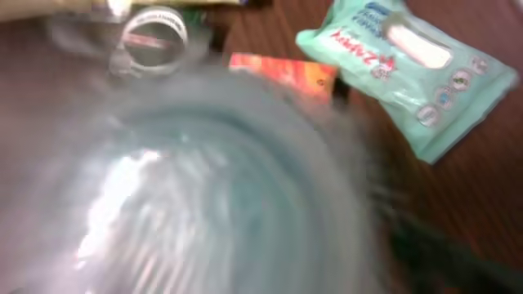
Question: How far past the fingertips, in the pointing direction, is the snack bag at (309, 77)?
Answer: ~10.4 centimeters

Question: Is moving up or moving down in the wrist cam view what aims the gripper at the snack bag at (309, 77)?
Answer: up

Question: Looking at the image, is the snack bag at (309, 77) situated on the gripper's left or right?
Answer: right

